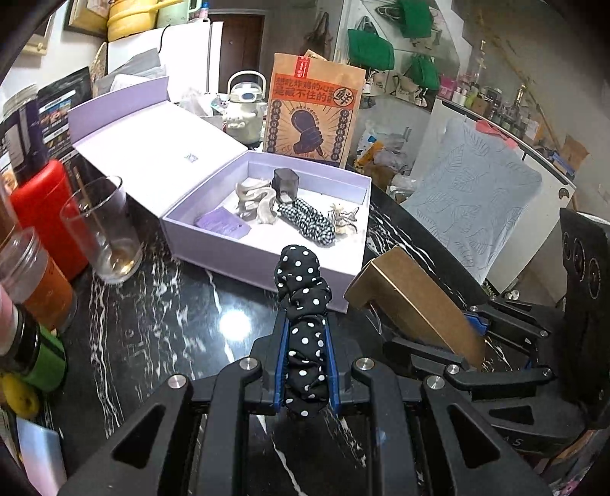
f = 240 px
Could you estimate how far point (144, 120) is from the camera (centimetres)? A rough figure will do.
about 27 centimetres
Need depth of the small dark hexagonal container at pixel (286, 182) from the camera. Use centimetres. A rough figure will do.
about 34 centimetres
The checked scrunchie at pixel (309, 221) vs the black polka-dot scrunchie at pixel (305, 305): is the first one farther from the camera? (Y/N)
Y
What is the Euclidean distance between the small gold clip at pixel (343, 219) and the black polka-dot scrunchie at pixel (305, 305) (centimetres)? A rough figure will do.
about 22 centimetres
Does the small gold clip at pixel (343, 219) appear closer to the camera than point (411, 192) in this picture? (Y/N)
Y
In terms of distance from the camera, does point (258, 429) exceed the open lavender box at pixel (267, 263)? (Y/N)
N
